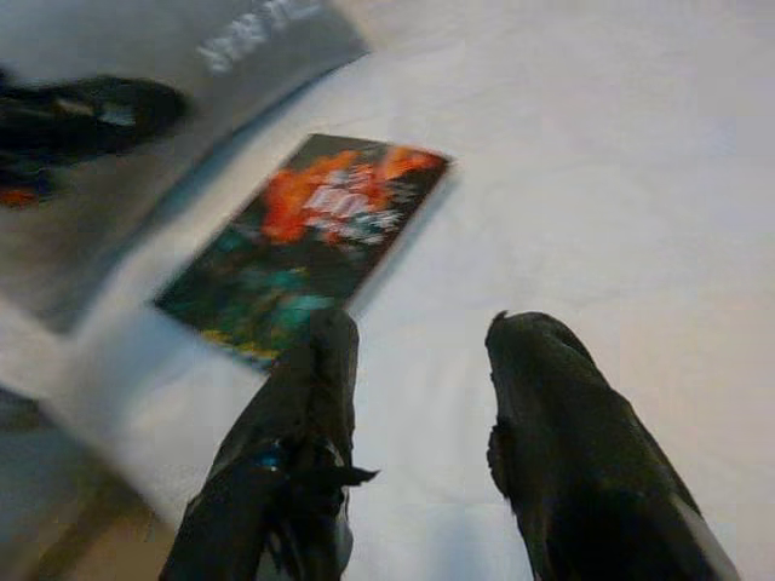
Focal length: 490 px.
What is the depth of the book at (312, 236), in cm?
35.9
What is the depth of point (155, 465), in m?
0.338
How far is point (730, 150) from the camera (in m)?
0.330
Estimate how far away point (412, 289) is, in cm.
31.9
